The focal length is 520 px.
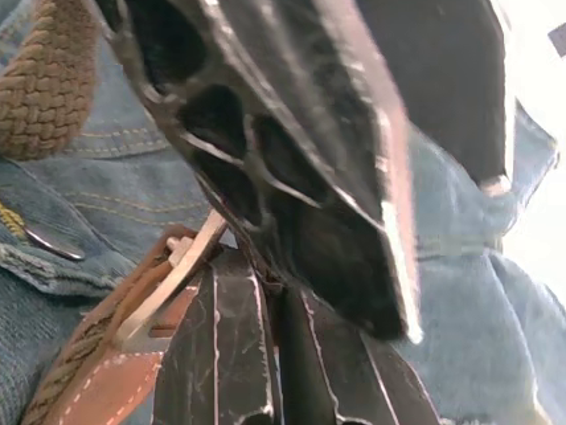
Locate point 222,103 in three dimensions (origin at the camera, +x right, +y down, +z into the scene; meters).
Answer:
(-0.007, -0.013, 0.060)

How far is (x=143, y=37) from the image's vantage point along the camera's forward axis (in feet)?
0.20

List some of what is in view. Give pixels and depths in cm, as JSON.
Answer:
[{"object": "buckle", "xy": [164, 281], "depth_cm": 9.4}]

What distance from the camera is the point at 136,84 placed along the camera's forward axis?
0.06 metres

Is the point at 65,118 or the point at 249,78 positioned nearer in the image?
the point at 249,78

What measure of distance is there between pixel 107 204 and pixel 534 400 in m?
0.23

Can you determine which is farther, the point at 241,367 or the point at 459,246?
the point at 459,246

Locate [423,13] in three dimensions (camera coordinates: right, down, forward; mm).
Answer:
(28, -40, 106)

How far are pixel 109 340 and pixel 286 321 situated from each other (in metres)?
0.04

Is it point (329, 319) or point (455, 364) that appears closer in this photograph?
point (329, 319)

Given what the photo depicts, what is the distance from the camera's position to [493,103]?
10.5 centimetres

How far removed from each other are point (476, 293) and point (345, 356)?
23.9 cm

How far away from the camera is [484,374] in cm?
27.1

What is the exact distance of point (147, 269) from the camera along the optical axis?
102 millimetres

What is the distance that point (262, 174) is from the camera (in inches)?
2.44

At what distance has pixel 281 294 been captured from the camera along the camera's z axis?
82 mm

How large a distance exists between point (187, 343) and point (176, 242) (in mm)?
39

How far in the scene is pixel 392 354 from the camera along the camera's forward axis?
7.1 centimetres
